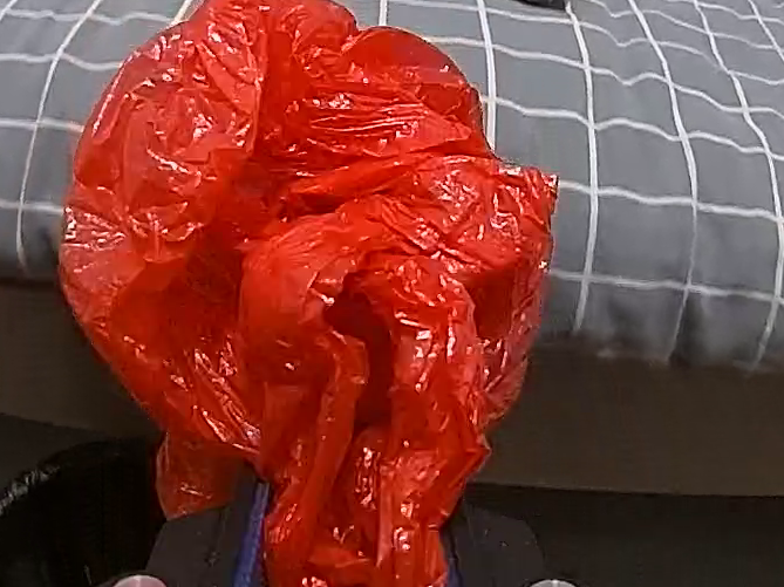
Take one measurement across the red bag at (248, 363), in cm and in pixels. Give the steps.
Actual size ≈ 5.9 cm
Edge pixels: (79, 319), (489, 427)
Size in pixels = √((489 - 79)² + (427 - 319)²) = 424 px
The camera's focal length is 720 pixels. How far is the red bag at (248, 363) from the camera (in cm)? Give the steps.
Depth = focal length · actual size / size in pixels = 720 · 5.9 / 424 = 10.0 cm
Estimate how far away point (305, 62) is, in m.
0.12
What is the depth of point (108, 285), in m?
0.10
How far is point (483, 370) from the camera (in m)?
0.10
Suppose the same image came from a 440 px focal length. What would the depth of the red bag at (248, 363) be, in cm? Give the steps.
Depth = focal length · actual size / size in pixels = 440 · 5.9 / 424 = 6.1 cm
